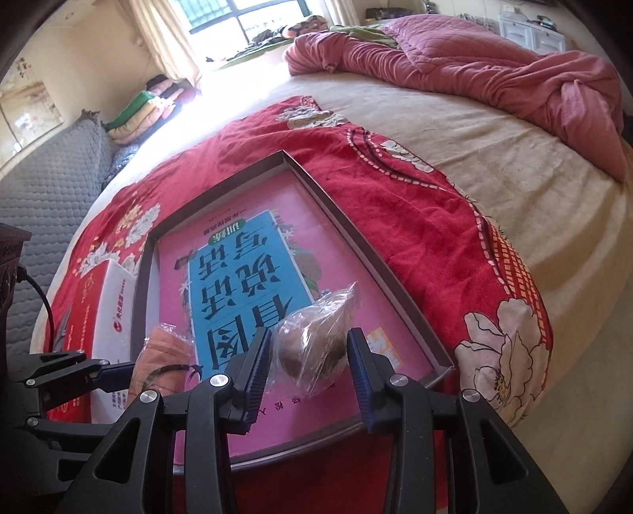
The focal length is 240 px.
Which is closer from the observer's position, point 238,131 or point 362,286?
point 362,286

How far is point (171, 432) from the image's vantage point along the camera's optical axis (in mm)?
62

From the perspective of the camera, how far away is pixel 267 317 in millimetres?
189

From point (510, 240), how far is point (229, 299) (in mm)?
259

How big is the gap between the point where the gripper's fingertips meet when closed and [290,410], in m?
0.059

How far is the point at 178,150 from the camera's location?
2.088 ft

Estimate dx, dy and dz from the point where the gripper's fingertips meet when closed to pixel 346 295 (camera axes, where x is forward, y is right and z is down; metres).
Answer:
(0.002, 0.018, -0.023)

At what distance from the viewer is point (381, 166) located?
244mm

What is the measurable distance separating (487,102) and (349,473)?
0.584 meters

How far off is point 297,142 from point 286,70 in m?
1.220

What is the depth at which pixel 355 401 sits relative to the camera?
0.134m

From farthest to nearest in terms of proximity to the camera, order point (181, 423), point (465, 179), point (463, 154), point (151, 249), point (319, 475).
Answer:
point (151, 249) → point (463, 154) → point (465, 179) → point (319, 475) → point (181, 423)

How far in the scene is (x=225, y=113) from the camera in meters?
0.721

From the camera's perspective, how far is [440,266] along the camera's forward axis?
6.57 inches

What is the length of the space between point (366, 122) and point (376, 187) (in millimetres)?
203

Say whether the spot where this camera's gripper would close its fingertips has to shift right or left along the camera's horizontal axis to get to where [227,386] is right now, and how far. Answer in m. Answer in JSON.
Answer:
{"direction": "left", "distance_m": 0.030}

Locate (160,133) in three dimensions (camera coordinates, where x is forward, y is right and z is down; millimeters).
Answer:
(1126, -943, -857)

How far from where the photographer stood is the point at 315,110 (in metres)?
0.453

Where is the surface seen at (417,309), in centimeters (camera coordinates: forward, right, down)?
(12.5, 5.9, 2.2)

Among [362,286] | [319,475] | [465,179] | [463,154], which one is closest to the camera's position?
[319,475]

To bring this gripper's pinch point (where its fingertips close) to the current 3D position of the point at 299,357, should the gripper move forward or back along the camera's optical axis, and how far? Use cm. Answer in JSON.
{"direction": "back", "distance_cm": 2.5}

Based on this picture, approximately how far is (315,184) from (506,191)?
20.7 cm

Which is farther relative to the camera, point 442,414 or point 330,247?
point 330,247

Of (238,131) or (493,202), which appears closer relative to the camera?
(493,202)

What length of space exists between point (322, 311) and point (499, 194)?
8.79 inches

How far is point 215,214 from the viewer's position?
298mm

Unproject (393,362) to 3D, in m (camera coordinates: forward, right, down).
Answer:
(0.141, 0.052, 0.058)
